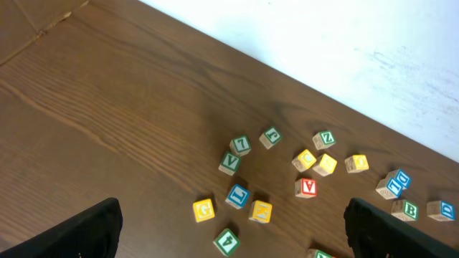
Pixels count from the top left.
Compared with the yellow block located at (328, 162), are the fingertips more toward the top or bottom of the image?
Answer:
Bottom
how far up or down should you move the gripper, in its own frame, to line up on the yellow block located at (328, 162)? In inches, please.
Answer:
7.4 in down
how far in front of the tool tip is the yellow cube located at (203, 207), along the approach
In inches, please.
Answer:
8.5 in
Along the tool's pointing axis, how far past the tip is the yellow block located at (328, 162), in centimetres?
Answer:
31.3 cm
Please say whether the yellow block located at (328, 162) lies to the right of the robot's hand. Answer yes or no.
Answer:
Yes
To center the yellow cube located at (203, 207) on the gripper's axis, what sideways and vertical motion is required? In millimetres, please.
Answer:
45 mm to the left, 211 mm down
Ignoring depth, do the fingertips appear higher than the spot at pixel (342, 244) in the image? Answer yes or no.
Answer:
Yes
